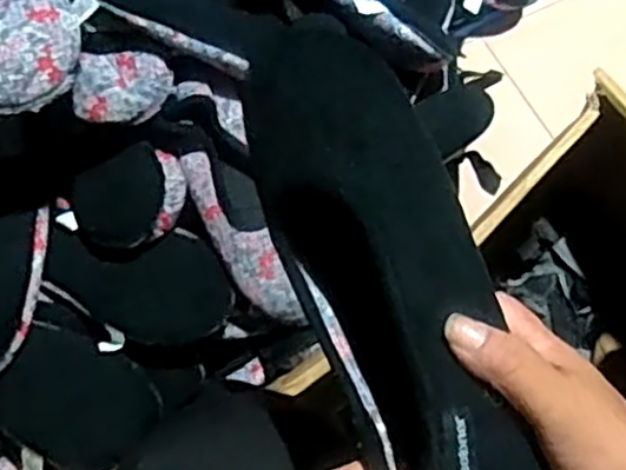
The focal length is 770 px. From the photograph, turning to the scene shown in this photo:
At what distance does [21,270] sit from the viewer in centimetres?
73.8

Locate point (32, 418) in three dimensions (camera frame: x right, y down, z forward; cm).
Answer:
(-21.7, 14.1, 71.5)

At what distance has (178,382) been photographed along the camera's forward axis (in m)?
0.727

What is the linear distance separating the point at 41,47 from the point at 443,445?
48.0cm

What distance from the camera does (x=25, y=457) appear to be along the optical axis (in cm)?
72.6

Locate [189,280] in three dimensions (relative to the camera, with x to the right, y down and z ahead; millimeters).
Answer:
(-107, 37, 760)

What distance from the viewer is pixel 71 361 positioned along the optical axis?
2.339 ft

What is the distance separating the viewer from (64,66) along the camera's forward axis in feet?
2.129

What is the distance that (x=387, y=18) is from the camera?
0.775 meters

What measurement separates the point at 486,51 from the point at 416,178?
705mm

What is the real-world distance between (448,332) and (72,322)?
0.470m

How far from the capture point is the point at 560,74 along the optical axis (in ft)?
3.266

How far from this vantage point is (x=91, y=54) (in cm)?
72.4

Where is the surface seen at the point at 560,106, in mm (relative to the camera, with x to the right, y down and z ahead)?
(322, -166, 963)

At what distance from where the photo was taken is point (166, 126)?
0.720 meters

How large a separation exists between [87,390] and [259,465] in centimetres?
32.3

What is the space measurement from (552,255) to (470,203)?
0.323ft
